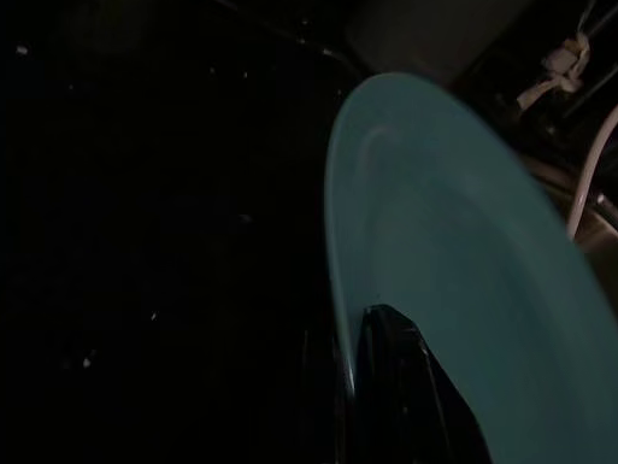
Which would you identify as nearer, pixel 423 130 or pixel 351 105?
pixel 351 105

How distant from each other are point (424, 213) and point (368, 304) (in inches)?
3.47

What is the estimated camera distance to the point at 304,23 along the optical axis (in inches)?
14.88

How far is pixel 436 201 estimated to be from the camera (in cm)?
19.3

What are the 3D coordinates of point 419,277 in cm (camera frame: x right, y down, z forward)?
(3.8, 1.6, 16.6)

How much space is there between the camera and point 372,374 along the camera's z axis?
0.269 ft

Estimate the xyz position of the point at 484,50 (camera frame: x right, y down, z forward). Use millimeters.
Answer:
(153, -158, 416)

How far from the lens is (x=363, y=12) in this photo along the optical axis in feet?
1.34

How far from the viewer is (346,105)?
13.3 cm

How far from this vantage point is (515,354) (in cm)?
18.6

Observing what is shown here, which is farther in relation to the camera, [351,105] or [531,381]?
[531,381]

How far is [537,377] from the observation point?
186 millimetres

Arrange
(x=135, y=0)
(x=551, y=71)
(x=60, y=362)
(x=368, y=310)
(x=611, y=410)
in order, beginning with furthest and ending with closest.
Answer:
(x=551, y=71) > (x=135, y=0) > (x=611, y=410) > (x=60, y=362) > (x=368, y=310)

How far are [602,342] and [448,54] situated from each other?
0.28 metres

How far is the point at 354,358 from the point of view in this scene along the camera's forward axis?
0.09 m

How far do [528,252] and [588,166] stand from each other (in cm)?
24.3

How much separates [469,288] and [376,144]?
2.73 inches

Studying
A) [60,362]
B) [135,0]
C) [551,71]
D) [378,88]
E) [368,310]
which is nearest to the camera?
[368,310]

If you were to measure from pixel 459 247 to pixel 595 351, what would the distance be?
2.97 inches

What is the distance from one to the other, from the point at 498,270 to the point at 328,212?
12.4cm

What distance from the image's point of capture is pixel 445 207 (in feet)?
0.64

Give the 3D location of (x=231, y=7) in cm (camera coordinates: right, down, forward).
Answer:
(-5.1, -14.9, 32.2)

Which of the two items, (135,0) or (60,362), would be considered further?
(135,0)
